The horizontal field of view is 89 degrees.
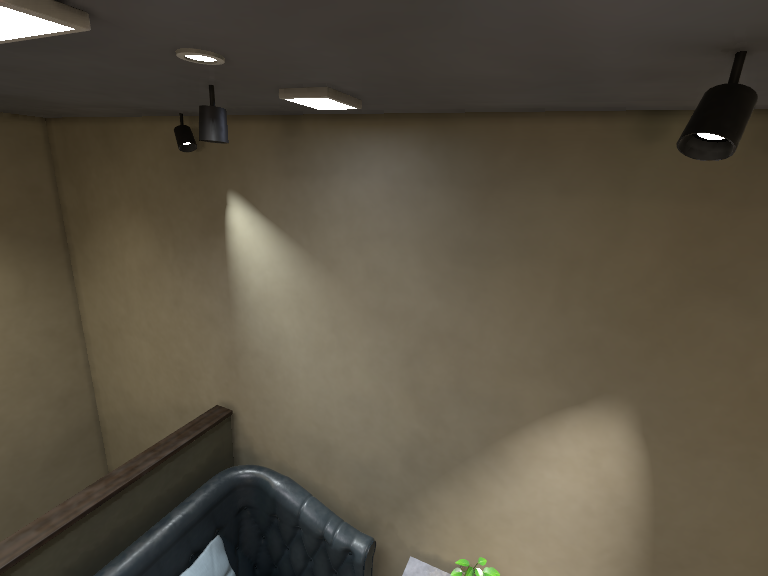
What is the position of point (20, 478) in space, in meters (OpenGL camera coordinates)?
(-2.300, -1.205, -2.473)

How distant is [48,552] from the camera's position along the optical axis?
143.7cm

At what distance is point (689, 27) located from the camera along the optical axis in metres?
0.536

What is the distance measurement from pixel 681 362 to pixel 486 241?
28.57 inches

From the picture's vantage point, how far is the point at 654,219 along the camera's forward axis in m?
1.187

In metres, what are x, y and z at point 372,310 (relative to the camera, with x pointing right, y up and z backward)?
(-0.049, -0.097, -1.678)

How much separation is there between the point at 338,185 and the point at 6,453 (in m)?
2.671

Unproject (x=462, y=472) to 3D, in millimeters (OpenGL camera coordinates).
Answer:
(338, -795, -1684)

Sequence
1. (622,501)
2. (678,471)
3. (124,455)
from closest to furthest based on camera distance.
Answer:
(678,471) → (622,501) → (124,455)

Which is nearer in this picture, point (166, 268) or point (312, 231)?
point (312, 231)

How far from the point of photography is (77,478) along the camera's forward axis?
279.5cm

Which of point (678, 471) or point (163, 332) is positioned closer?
point (678, 471)

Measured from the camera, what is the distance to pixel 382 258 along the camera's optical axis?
1.599 metres

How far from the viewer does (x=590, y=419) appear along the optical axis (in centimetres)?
140.8

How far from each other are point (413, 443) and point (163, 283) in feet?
5.312

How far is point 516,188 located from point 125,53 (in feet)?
3.686

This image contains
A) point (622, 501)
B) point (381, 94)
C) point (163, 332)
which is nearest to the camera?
point (381, 94)

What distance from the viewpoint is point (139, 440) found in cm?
270.9

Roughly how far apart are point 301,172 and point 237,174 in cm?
35.8

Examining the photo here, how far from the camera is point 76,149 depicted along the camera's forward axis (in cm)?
224.2

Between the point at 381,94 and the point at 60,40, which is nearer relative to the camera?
the point at 60,40

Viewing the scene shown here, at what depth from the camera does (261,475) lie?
6.625ft

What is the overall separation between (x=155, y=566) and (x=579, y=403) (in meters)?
1.810
